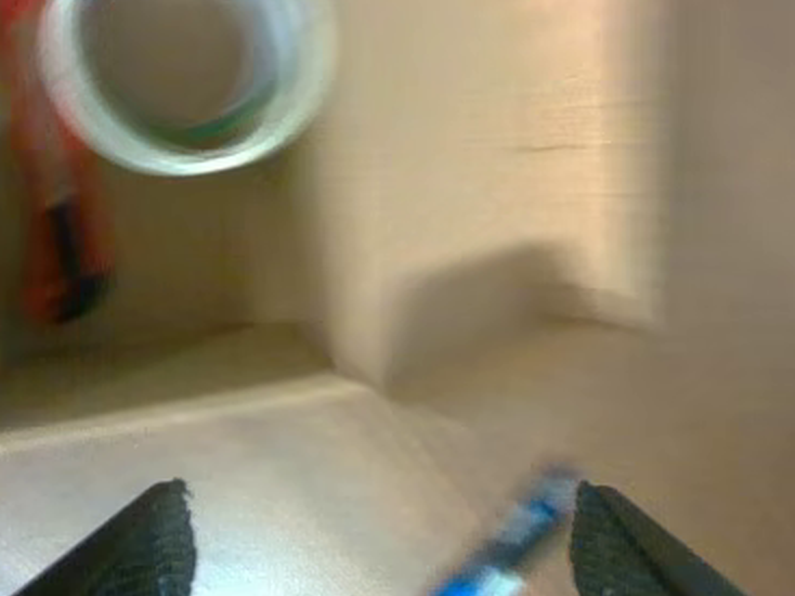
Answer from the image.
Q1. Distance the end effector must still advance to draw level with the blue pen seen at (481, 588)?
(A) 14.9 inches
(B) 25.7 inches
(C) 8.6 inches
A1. C

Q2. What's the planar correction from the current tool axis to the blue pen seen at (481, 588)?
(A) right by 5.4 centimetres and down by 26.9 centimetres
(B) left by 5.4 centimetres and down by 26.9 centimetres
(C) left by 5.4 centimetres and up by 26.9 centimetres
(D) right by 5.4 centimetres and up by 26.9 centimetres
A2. A

